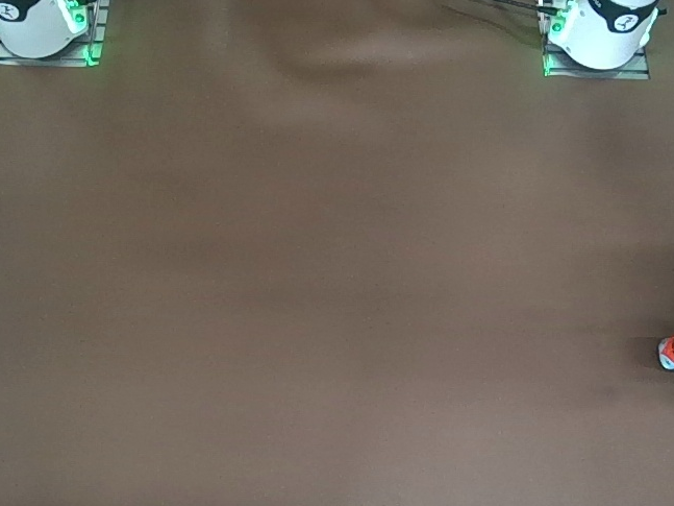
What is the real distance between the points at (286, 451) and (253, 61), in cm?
69.9
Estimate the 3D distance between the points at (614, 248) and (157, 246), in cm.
76.4
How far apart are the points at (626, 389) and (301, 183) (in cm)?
62.4
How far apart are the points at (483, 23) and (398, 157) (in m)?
0.325
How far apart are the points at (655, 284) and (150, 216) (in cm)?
84.8
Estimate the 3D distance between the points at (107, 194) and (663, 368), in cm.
95.3
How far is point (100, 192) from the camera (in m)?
1.168
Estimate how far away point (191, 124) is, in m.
1.212
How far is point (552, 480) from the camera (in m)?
1.015
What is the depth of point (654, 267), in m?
1.127
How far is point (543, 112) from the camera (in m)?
1.213
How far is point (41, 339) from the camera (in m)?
1.085
